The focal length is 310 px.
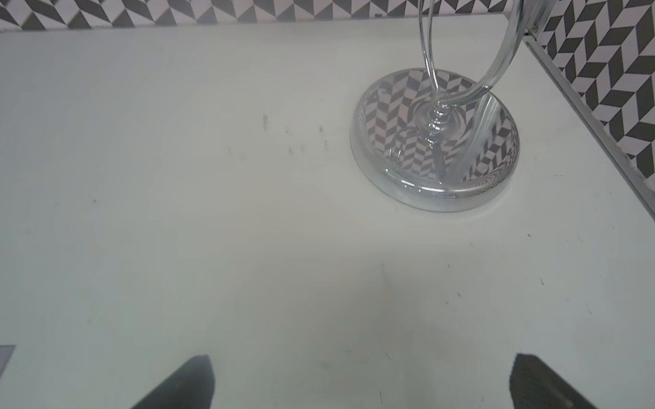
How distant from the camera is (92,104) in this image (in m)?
0.302

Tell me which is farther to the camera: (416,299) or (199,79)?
(199,79)

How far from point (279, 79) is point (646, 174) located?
390 mm

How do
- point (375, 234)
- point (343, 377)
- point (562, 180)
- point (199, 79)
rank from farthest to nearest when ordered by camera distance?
point (199, 79) > point (562, 180) > point (375, 234) > point (343, 377)

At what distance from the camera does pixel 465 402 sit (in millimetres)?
181

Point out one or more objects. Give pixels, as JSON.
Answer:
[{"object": "chrome wire stand", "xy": [434, 145]}]

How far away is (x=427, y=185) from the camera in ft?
0.797

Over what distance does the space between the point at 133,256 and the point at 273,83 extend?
0.207 meters

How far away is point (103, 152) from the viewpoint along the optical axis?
266 mm

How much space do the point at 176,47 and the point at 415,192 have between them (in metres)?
0.331

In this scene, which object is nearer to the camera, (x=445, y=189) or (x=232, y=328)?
(x=232, y=328)

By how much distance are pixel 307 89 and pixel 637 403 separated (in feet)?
1.093

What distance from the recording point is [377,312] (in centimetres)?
20.6

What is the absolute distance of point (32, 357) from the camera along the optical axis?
185 mm

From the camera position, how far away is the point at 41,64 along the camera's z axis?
338 millimetres

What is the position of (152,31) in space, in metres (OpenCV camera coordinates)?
(-0.228, -0.211, 0.386)

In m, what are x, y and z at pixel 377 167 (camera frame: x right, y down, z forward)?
(0.042, -0.029, 0.253)

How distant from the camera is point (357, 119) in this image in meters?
0.284
